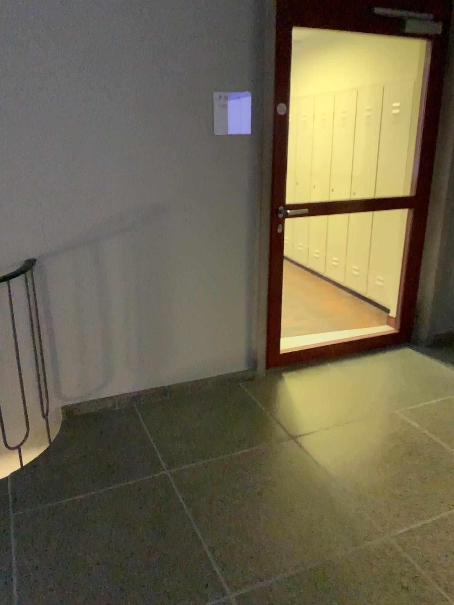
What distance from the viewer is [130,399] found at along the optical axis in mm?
2936

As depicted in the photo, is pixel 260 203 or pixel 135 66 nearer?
pixel 135 66

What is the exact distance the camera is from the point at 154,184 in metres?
2.63

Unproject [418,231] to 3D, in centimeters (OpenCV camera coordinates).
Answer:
(133, -44, 346)

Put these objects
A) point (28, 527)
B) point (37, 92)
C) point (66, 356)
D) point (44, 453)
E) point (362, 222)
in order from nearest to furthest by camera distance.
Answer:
point (28, 527), point (37, 92), point (44, 453), point (66, 356), point (362, 222)

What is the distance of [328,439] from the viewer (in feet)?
8.41

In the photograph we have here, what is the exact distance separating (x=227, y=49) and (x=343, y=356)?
2099 mm

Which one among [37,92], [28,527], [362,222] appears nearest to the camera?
[28,527]

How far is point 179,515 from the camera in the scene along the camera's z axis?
6.76ft

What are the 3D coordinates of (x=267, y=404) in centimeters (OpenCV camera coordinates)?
(24, 63, 292)

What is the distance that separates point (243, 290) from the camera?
9.96 feet

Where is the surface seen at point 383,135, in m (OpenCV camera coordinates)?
(1.30, -1.33, 4.13)

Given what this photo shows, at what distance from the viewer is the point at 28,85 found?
227 centimetres

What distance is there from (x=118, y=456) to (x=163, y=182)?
1411mm

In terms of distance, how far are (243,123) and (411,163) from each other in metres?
1.34

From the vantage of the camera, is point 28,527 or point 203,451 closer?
point 28,527

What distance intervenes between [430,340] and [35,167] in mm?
2874

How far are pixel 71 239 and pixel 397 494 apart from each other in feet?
6.38

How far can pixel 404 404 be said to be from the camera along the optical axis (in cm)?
289

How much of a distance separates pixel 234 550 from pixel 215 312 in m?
1.41

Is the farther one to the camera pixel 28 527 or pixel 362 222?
pixel 362 222

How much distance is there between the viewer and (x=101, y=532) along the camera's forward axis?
1.98m

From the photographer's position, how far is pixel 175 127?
2.59 m
